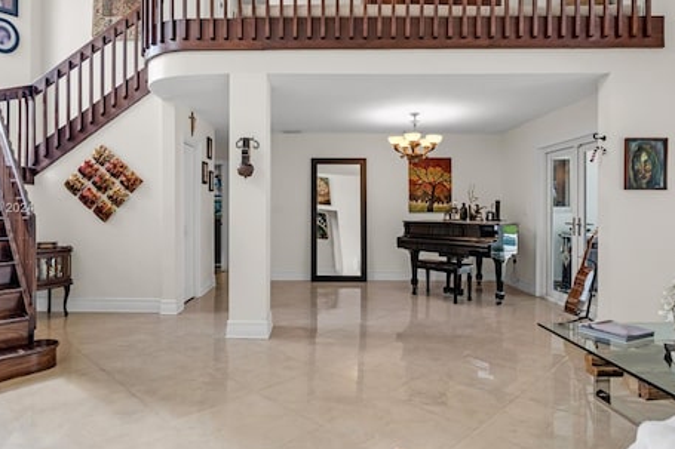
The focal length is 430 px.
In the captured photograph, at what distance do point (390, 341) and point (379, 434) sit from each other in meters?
1.59

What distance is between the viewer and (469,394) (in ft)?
9.19

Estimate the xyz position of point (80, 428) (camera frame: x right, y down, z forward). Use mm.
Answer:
(-1361, 1081, 2263)

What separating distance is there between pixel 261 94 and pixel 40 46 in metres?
4.13

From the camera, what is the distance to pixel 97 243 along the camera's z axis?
473 cm

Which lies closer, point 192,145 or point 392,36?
point 392,36

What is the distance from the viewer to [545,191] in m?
5.71

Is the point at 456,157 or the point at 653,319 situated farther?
the point at 456,157

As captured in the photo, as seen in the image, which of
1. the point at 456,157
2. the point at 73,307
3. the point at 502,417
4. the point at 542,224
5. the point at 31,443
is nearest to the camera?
the point at 31,443

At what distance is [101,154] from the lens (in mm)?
4644

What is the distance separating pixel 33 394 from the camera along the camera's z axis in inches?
105

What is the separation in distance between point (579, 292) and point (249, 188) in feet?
10.9

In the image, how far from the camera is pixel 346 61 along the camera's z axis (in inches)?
143

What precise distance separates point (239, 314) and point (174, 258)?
4.46 ft

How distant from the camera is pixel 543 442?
226 centimetres

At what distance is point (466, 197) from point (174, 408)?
17.8 feet

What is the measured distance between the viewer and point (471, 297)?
18.4 feet

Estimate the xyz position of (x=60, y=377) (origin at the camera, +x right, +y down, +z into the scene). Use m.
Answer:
(-1.92, 1.06, 2.94)

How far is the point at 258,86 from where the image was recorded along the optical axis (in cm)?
370

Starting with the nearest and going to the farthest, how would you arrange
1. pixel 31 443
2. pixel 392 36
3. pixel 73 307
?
pixel 31 443
pixel 392 36
pixel 73 307

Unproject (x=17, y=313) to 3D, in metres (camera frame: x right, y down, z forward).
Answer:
(-2.47, 0.68, 3.24)

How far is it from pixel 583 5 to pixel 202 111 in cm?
404

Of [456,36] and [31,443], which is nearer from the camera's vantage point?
[31,443]
